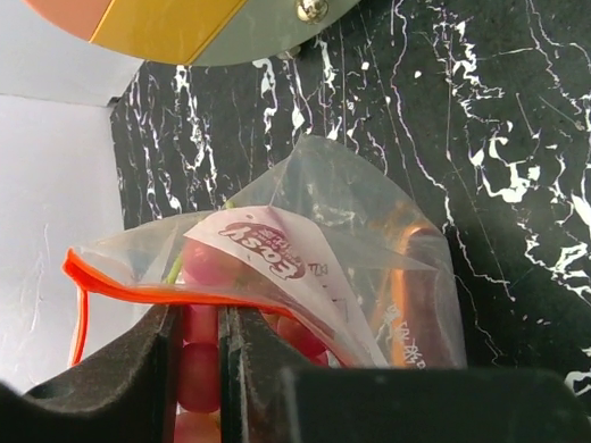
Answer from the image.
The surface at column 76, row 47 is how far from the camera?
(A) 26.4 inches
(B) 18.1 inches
(A) 26.4 inches
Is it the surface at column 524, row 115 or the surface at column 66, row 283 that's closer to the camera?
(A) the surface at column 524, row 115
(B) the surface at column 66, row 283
(A) the surface at column 524, row 115
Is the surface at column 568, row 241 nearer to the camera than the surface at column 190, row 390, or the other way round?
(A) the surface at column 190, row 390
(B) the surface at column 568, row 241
(A) the surface at column 190, row 390
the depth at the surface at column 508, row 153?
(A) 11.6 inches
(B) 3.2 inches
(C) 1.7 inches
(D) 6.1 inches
(A) 11.6 inches
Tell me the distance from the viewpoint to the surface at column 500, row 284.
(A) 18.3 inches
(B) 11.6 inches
(B) 11.6 inches
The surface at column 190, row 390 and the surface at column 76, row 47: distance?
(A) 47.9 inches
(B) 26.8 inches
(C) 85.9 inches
(B) 26.8 inches
